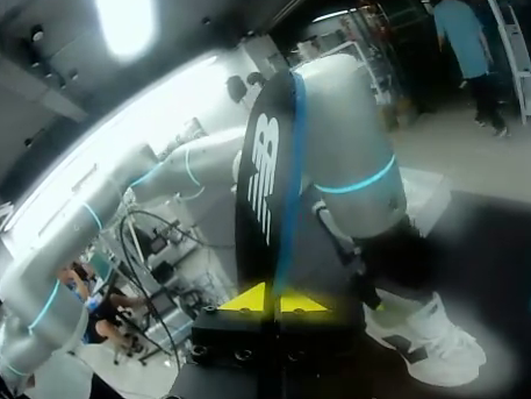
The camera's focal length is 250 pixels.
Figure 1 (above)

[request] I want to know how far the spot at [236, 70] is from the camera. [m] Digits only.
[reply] 4.45
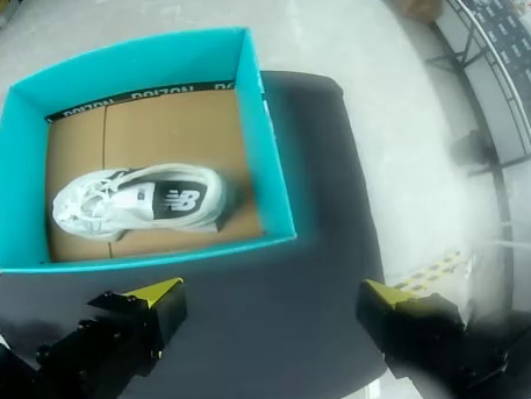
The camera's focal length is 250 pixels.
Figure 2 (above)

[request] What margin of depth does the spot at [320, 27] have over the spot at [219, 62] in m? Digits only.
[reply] 1.15
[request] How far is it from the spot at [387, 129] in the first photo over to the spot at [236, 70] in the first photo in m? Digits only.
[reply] 3.16
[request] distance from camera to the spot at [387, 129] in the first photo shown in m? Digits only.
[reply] 3.03
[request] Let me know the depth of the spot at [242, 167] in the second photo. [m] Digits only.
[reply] 0.40
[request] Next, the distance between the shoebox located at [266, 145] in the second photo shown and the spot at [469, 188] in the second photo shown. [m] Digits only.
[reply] 2.16
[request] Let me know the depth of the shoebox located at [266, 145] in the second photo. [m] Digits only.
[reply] 0.28
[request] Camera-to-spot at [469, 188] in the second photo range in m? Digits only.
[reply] 1.56
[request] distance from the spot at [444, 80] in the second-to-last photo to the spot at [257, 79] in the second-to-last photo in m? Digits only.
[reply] 3.64
